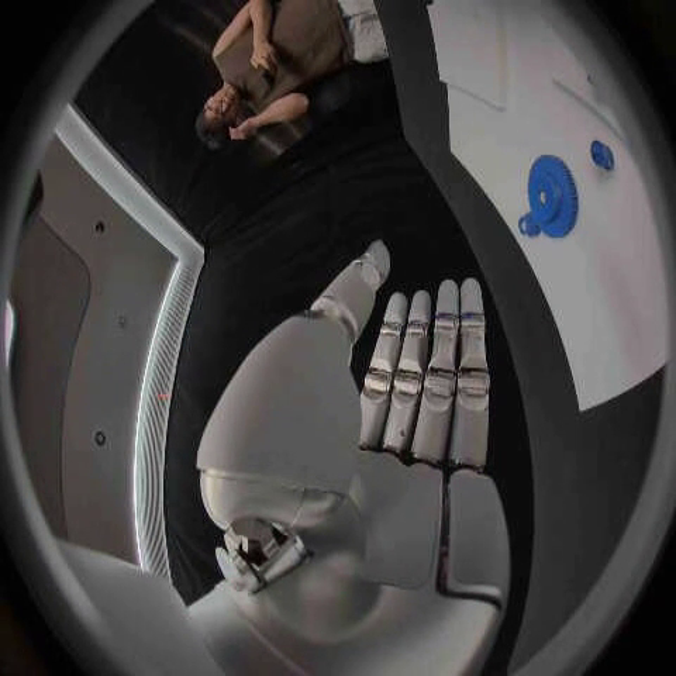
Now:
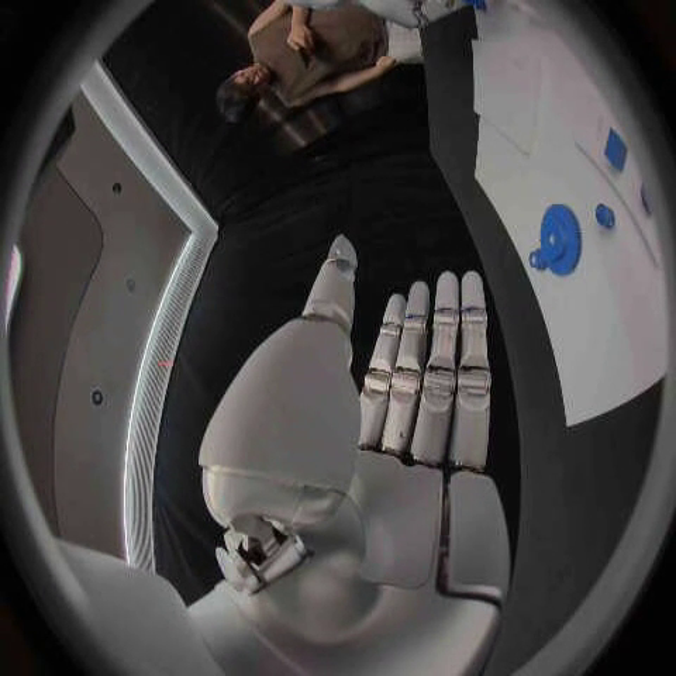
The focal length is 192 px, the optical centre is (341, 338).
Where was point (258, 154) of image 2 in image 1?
[235, 171]
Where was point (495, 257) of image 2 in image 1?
[481, 233]
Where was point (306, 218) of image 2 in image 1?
[288, 228]
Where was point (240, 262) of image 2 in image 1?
[227, 282]
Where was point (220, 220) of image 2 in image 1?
[205, 243]
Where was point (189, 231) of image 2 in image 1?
[175, 259]
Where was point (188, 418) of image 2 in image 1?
[190, 446]
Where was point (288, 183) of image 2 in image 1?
[268, 196]
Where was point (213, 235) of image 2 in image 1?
[200, 259]
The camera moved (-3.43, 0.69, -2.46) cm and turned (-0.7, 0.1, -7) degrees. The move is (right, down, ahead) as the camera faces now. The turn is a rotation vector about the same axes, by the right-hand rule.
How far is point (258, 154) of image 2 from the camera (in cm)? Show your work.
Match in image 1: (235, 171)
Lens distortion: too large to triangulate
Depth by eye ≈ 105.4 cm
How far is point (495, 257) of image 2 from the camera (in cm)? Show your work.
Match in image 1: (481, 233)
Lens distortion: too large to triangulate
Depth by eye ≈ 27.6 cm
